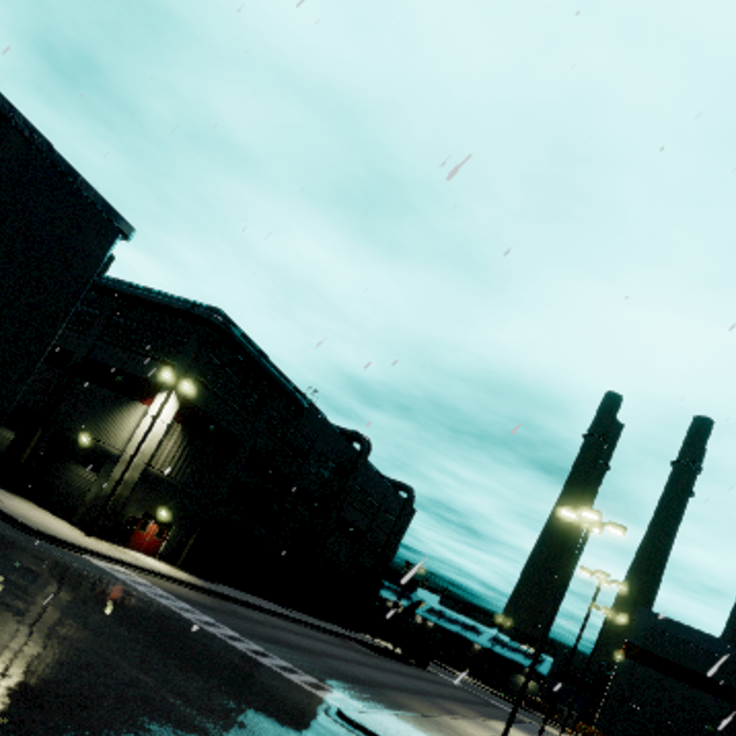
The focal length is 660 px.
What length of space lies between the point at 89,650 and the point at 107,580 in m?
11.8

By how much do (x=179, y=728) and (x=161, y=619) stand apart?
36.8 ft

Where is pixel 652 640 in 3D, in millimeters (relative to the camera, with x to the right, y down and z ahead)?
(18311, 17903, 39771)

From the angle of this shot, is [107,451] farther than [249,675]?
Yes

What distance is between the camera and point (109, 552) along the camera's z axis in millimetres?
32478

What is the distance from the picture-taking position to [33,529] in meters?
27.5

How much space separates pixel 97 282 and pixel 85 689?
35737mm

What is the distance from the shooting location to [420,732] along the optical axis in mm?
22557

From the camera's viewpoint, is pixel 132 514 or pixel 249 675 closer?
pixel 249 675

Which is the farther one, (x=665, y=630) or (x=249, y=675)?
(x=665, y=630)

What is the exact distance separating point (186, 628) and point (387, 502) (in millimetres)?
44713

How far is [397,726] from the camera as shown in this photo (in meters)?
21.6

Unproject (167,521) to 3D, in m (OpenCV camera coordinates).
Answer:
(-12.52, 10.05, 40.28)

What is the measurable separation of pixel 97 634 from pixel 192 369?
24176 millimetres

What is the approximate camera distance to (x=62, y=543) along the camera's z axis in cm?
2844

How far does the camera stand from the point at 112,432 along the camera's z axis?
38.6 meters

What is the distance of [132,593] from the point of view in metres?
24.9

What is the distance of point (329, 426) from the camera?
53.2 m

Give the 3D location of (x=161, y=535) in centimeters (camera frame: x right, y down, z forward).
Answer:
(-1295, 1098, 4028)

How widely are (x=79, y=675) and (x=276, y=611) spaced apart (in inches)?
1360

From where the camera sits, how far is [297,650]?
3131cm
